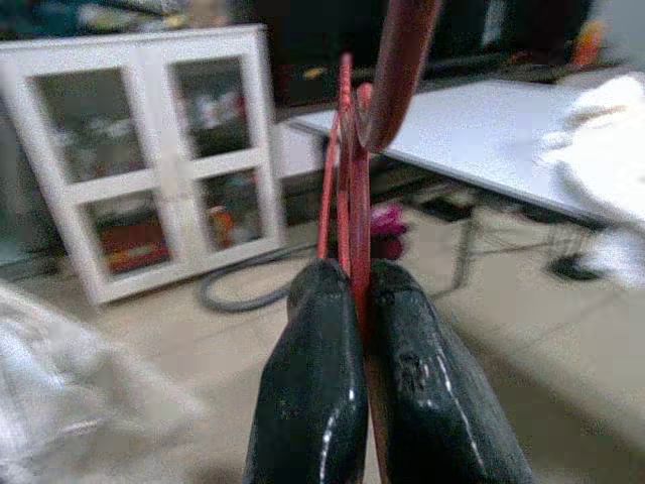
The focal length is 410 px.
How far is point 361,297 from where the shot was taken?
0.08m

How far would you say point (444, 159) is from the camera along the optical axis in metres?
0.60

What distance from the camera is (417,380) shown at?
0.197 ft

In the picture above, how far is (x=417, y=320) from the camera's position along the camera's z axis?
0.225ft

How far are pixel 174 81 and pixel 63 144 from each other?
35.1cm

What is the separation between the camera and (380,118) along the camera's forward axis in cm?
6.5

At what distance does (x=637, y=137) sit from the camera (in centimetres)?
50.1

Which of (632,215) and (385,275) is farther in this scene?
(632,215)

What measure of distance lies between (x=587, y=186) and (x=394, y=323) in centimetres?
46.9

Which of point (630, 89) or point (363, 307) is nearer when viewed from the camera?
point (363, 307)

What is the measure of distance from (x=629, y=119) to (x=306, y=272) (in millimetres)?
610

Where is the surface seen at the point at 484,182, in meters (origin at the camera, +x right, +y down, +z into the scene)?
(0.209, -0.068, 0.521)

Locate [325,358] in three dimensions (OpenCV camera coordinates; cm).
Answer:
(0.1, 1.8, 6.1)

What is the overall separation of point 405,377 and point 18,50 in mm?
1256

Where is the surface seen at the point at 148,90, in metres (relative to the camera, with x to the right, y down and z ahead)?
(-0.481, -0.403, 1.135)

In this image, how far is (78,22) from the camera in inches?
42.41

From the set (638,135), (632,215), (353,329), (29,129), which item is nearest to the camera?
(353,329)

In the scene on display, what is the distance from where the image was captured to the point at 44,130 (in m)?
1.08

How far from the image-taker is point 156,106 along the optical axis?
115.9 cm

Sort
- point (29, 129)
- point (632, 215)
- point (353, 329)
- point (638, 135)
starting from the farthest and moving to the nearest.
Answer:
point (29, 129) > point (638, 135) > point (632, 215) > point (353, 329)

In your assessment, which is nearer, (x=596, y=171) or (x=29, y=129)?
(x=596, y=171)

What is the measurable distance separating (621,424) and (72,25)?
1.62m
